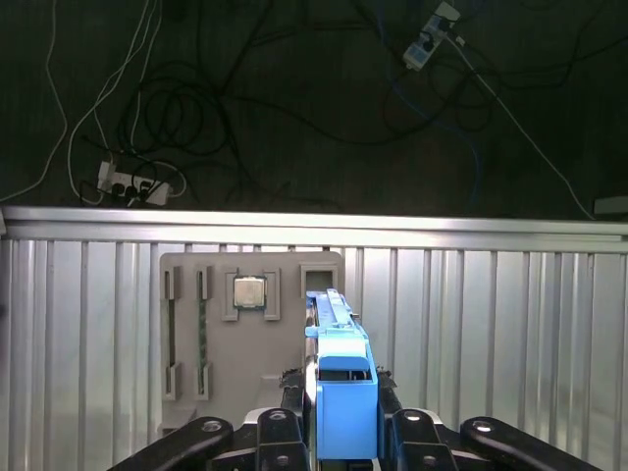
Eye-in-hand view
Now find how far the bench at (492, 323) is from the grey fixture tray at (186, 284). A rough figure will do. Use a full sentence. Answer: In the real scene, the grey fixture tray at (186, 284) and the bench at (492, 323) are separated by 356 mm, point to point.
How far does the bench at (492, 323) lie from the point of view of this shot? A rough figure will do. Use a full sentence. Answer: The camera sees the bench at (492, 323) at a depth of 456 mm.
Work out how far the disk at (344, 421) is from the camera's viewpoint. A rough figure will do. Use a full sentence. Answer: Looking through the camera, the disk at (344, 421) is about 129 mm away.
How far is the processor chip at (249, 291) from the disk at (344, 421)? A rough figure will do. Use a full sentence. Answer: A straight line from the processor chip at (249, 291) to the disk at (344, 421) would be 309 mm long.
Please estimate how far the surface at (610, 84) lies from the surface at (47, 130). A rough figure will do. Use a full sentence. Answer: In the real scene, the surface at (610, 84) and the surface at (47, 130) are separated by 1852 mm, point to point.
How far from the camera would you say the processor chip at (249, 291) is? A rough figure will do. Use a full sentence. Answer: The processor chip at (249, 291) has a depth from the camera of 427 mm.
How far away from the viewer does the grey fixture tray at (186, 284) sit? A rough figure will do. Use a full sentence. Answer: The camera is separated from the grey fixture tray at (186, 284) by 431 mm.
Estimate how far from the lens the surface at (397, 114) is. A rough figure will do. Use a full sentence. Answer: From the viewpoint of this photo, the surface at (397, 114) is 1254 mm away.
